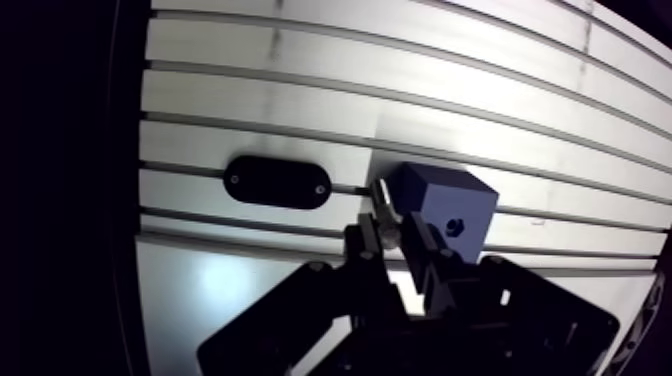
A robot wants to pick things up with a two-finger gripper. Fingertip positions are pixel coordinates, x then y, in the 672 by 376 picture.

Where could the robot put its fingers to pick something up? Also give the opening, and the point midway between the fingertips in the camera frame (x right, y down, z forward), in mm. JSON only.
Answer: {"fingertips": [[272, 211], [282, 148]], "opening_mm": 65, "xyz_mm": [-42, -11, 368]}

